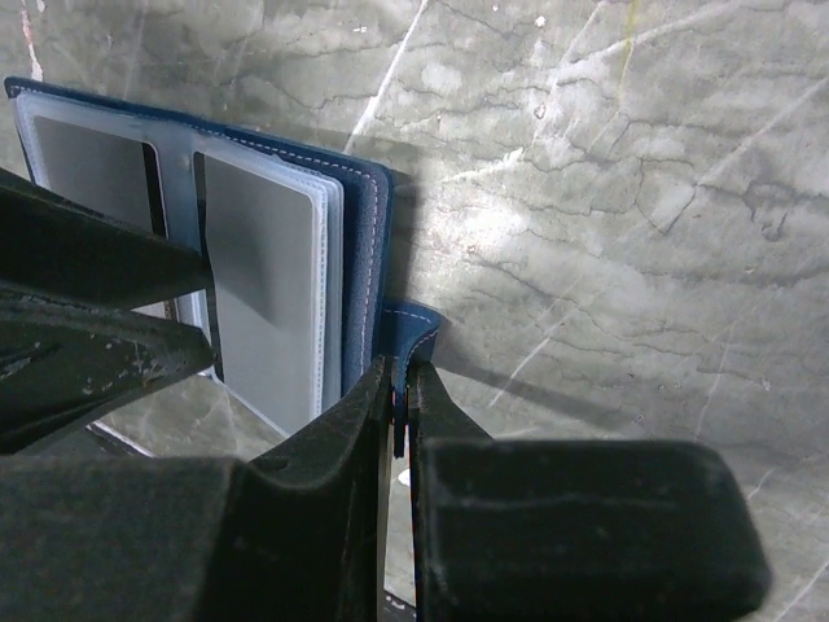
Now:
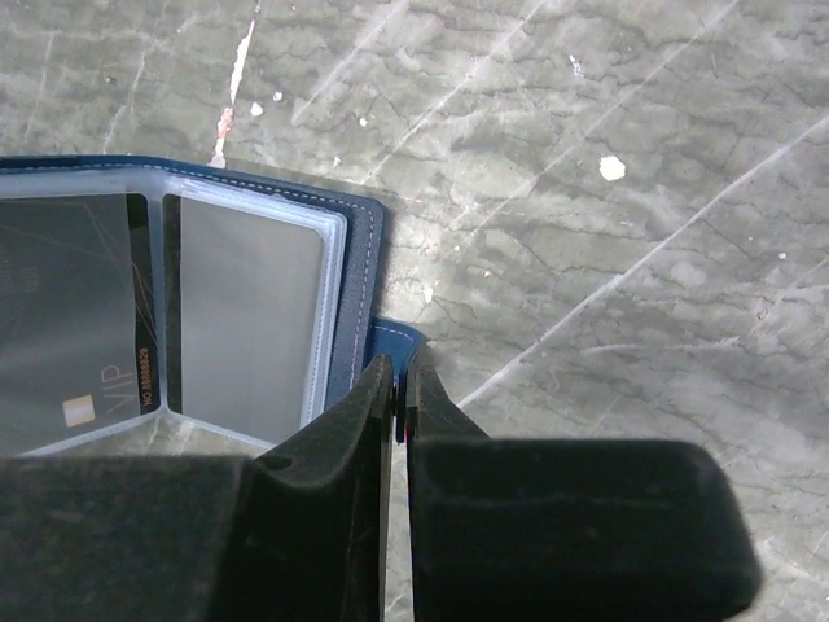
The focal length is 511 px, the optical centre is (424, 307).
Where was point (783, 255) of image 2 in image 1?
[541, 21]
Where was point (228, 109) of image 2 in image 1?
[24, 12]
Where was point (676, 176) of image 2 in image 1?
out of view
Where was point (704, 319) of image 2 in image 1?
[476, 133]
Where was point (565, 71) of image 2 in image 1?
out of view
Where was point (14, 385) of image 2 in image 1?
out of view
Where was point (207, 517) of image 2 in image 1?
on the gripper
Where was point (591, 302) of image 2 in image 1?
[356, 139]
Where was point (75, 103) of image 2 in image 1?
out of view
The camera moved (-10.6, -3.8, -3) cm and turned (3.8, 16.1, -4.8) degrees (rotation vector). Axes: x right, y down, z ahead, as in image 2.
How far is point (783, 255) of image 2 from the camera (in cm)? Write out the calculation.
Match in image 1: (541, 21)
Lens distortion: small
With the camera's turn undone = (541, 21) rotated by (-3.8, -16.1, 4.8) degrees = (415, 76)
Disparity in x = 415 − 783 = -368 px
Pixels from centre = 415 − 424 = -9 px
Depth = (focal length × move right − pixels from centre × move ahead) ÷ disparity = (511 × (-10.6) − (-9) × (-3)) ÷ (-368) = (-5416.6 − 27) ÷ (-368) = -5443.6 ÷ (-368) = 14.8 cm
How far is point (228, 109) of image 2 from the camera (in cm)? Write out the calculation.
Match in image 1: (24, 12)
Lens distortion: small
With the camera's turn undone = (24, 12) rotated by (-3.8, -16.1, 4.8) degrees = (-215, -77)
Disparity in x = -215 − 228 = -443 px
Pixels from centre = -215 − 424 = -639 px
Depth = (focal length × move right − pixels from centre × move ahead) ÷ disparity = (511 × (-10.6) − (-639) × (-3)) ÷ (-443) = (-5416.6 − 1917) ÷ (-443) = -7333.6 ÷ (-443) = 16.6 cm
